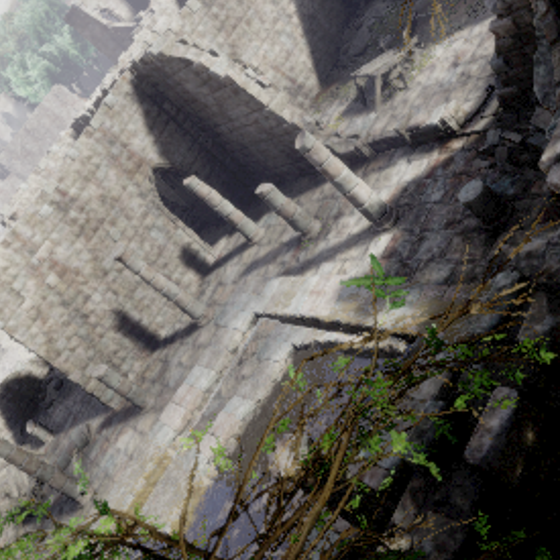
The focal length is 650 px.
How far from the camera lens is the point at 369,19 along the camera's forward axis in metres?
26.3

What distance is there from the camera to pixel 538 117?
565 inches

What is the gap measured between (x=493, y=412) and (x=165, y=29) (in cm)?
2269

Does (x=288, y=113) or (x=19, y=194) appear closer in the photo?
(x=288, y=113)

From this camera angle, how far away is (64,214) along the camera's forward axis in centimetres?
2244

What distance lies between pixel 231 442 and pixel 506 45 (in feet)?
36.7

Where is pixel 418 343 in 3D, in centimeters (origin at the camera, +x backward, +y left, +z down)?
(-1317, -262, 121)

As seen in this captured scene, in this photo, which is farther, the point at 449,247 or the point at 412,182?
the point at 412,182

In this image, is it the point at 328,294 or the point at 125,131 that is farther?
the point at 125,131

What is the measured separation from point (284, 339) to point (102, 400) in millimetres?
8455

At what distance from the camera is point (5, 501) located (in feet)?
80.6

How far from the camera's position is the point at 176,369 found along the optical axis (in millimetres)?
21652

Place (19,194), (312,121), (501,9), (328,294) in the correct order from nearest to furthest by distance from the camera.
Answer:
(501,9)
(328,294)
(312,121)
(19,194)

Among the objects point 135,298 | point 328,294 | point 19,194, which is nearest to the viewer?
point 328,294

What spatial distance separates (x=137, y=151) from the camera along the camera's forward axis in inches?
938

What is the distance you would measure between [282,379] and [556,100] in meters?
11.4

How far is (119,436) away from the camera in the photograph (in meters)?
21.6

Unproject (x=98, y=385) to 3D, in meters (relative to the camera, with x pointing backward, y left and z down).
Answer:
(-22.90, 6.56, 3.79)

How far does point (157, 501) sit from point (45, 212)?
10621 millimetres

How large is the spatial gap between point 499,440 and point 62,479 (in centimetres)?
1767

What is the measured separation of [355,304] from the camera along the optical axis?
15.6 meters

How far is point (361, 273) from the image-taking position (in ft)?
55.1

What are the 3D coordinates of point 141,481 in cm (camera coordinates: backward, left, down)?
(-1787, 388, 557)
